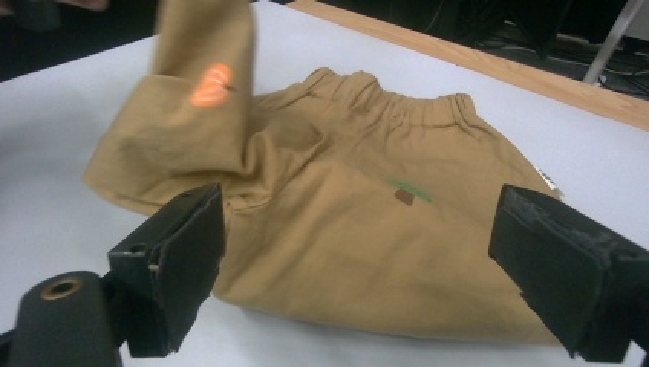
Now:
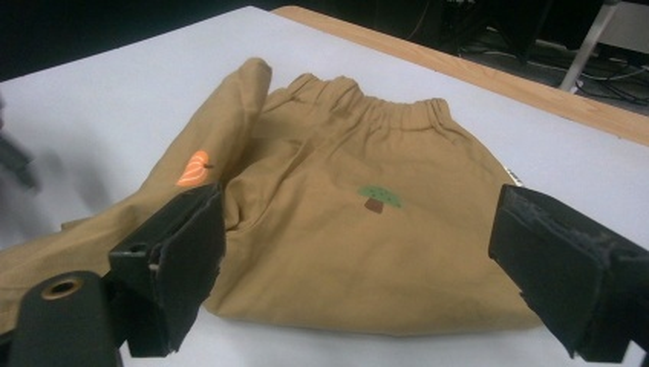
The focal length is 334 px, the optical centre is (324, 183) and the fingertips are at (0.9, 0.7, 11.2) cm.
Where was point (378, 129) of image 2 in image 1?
[399, 126]
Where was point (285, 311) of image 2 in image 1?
[299, 303]
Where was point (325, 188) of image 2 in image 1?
[343, 186]
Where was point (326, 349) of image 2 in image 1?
[342, 350]
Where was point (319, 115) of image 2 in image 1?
[337, 112]
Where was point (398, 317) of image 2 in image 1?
[421, 321]
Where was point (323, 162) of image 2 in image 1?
[342, 161]
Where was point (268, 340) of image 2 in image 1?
[280, 335]
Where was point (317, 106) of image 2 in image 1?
[335, 102]
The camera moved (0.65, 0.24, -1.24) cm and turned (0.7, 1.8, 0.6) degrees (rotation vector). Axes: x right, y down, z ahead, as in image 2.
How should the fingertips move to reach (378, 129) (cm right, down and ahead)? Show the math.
In image 1: (399, 126)
Lens distortion: small
With the camera's turn undone = (399, 126) rotated by (-0.7, -1.8, -0.6) degrees = (387, 130)
Parallax in x = 387 - 378 = 9 px, too small to triangulate
Depth by eye ≈ 32.4 cm
Right of the camera = (x - centre x) × depth / focal length = (378 - 324) × 32.4 / 334 = 5.2 cm
Down from the camera = (y - centre y) × depth / focal length = (129 - 183) × 32.4 / 334 = -5.2 cm
From the fingertips = (right, down, depth) - fingertips = (5.2, -5.2, 32.4) - (0.9, 0.7, 11.2) = (4.3, -5.9, 21.2) cm
Between the fingers? no
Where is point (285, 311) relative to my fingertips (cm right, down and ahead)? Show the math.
In image 1: (299, 303)
Lens distortion: small
With the camera's turn undone = (299, 303) rotated by (-0.7, -1.8, -0.6) degrees = (290, 308)
Parallax in x = 290 - 285 = 5 px, too small to triangulate
Depth by eye ≈ 19.1 cm
Right of the camera = (x - centre x) × depth / focal length = (285 - 324) × 19.1 / 334 = -2.2 cm
Down from the camera = (y - centre y) × depth / focal length = (311 - 183) × 19.1 / 334 = 7.3 cm
From the fingertips = (right, down, depth) - fingertips = (-2.2, 7.3, 19.1) - (0.9, 0.7, 11.2) = (-3.1, 6.6, 7.9) cm
Between the fingers? no
